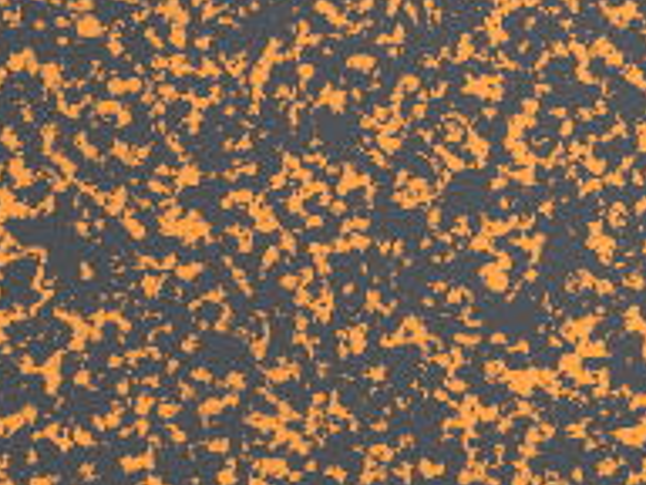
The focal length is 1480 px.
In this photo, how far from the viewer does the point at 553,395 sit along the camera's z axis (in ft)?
0.570

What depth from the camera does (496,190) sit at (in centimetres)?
17.4

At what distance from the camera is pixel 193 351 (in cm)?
18.0

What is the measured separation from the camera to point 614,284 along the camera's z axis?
0.172 metres

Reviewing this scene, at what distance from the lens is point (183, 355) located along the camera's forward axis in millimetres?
180

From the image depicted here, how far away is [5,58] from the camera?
18.3 centimetres

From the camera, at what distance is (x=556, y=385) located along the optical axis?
174 mm
